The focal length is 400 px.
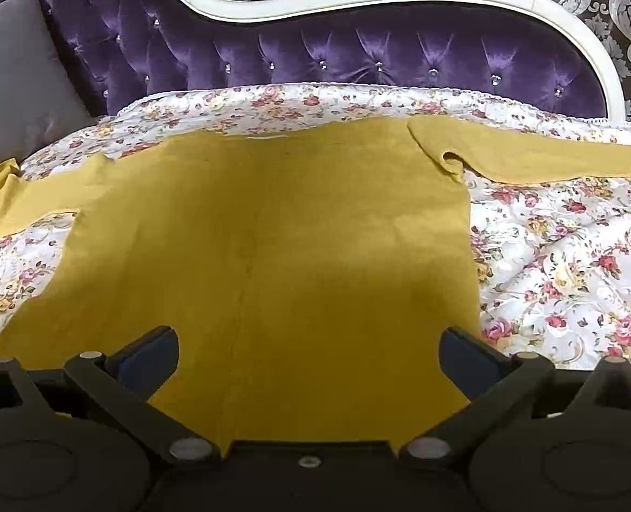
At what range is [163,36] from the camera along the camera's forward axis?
66.3 cm

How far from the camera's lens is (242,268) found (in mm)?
303

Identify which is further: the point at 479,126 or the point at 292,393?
the point at 479,126

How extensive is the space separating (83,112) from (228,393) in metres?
0.682

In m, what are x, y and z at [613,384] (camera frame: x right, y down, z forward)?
(0.068, 0.030, 0.070)

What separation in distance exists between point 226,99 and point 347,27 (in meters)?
0.228

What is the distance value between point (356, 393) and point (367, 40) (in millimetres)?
530

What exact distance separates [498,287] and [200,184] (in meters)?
0.304

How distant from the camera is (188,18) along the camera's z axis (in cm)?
64.9

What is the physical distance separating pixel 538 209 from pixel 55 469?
0.397 metres

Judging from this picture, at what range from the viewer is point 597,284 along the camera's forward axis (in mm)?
262

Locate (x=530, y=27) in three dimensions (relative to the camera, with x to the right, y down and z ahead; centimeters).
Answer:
(31.3, -32.5, 45.3)

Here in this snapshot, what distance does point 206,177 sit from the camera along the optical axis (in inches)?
16.53

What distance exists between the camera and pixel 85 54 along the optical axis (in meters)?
0.668

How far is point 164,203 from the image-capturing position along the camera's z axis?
0.391 meters

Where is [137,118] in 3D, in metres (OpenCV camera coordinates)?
(-0.309, -0.236, 0.624)

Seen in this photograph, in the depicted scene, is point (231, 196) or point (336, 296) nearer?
point (336, 296)

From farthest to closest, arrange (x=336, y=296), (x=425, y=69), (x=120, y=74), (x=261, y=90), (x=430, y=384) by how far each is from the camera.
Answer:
(x=120, y=74) → (x=261, y=90) → (x=425, y=69) → (x=336, y=296) → (x=430, y=384)

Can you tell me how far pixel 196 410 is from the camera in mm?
211

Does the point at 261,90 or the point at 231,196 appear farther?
the point at 261,90

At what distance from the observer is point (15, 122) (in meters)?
0.532

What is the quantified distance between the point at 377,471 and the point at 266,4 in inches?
28.97

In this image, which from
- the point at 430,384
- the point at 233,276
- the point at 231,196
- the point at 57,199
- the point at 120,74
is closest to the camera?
the point at 430,384
